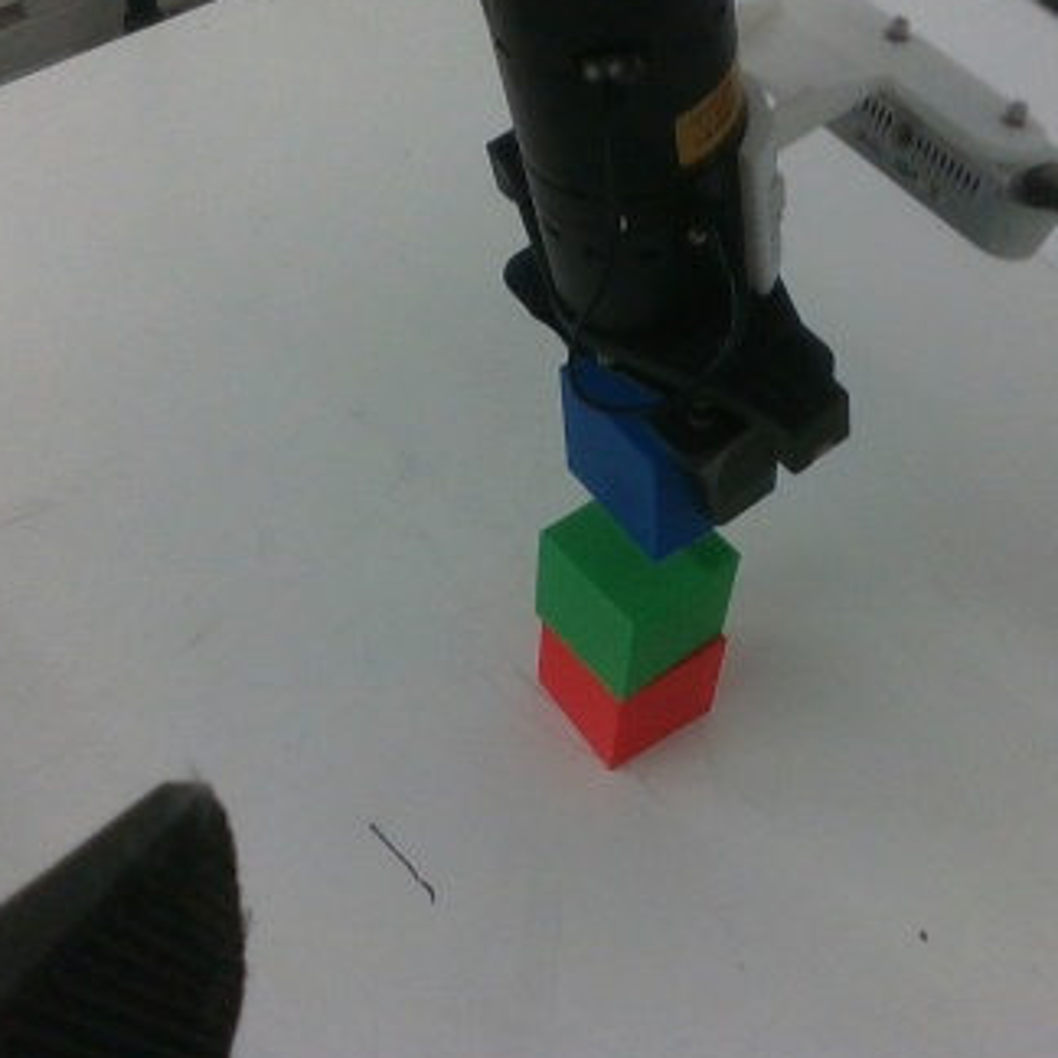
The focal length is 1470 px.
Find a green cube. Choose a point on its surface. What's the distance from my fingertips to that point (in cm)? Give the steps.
Where the fingertips would meet: at (696, 880), depth ~ 11.9 cm
Green cube: at (631, 609), depth ~ 48.7 cm
Ahead = object depth - fingertip depth = 48.7 - 11.9 = 36.8 cm
Right of the fingertips ~ -0.1 cm
Down from the fingertips ~ 0.9 cm
Distance = sqrt(ahead**2 + right**2 + down**2) = sqrt(36.8**2 + (-0.1)**2 + 0.9**2) = 36.8 cm
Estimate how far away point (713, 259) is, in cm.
34.3
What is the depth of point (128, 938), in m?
0.091
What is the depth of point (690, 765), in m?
0.560
